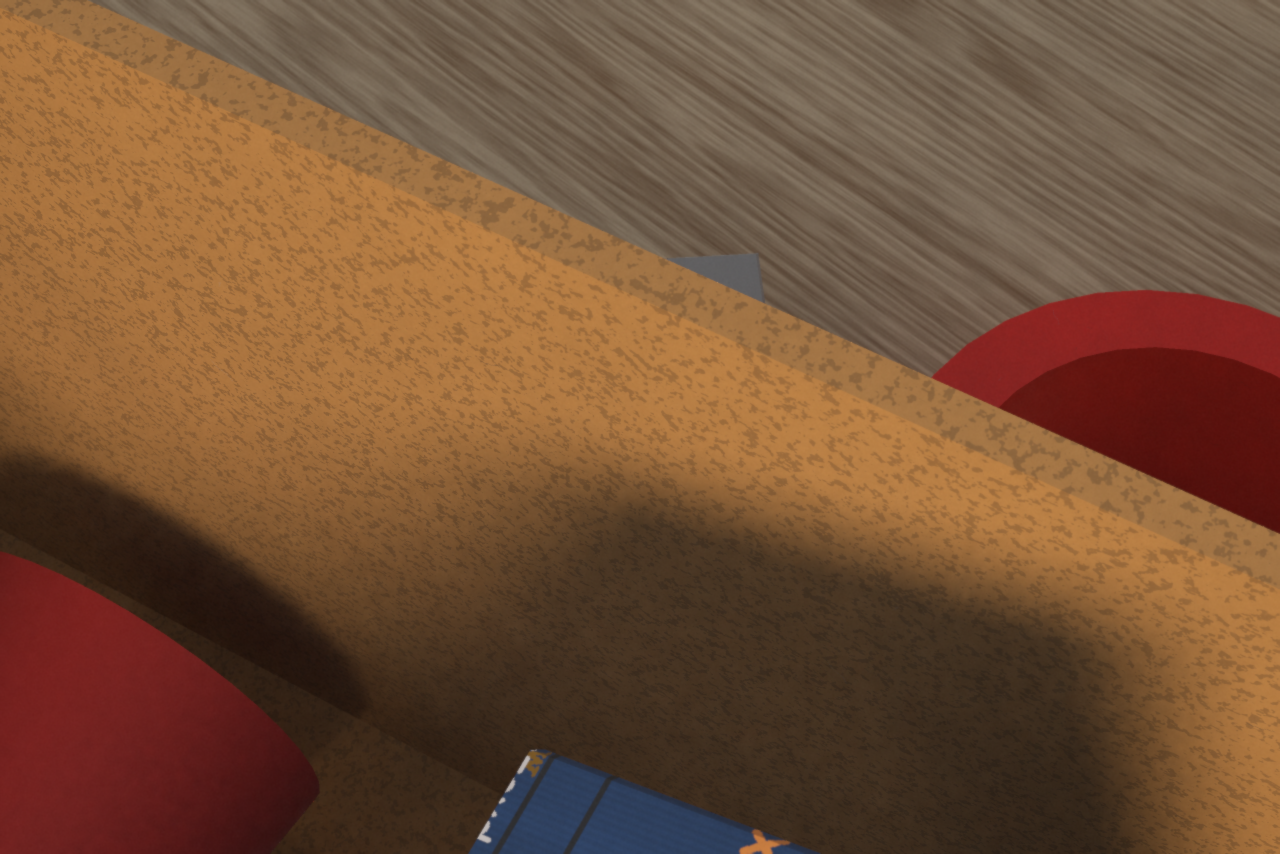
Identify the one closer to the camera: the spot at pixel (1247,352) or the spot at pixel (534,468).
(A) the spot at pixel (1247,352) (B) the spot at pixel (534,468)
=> (B)
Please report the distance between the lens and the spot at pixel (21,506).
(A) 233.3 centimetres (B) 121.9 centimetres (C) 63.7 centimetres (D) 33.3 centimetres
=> (D)
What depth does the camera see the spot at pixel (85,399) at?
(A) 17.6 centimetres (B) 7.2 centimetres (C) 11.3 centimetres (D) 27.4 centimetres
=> (D)
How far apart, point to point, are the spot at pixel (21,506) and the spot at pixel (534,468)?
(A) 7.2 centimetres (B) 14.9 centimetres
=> (B)
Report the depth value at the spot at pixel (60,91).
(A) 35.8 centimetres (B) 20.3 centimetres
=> (B)
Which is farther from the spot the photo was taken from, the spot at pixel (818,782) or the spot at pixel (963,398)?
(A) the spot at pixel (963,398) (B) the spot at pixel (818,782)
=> (B)
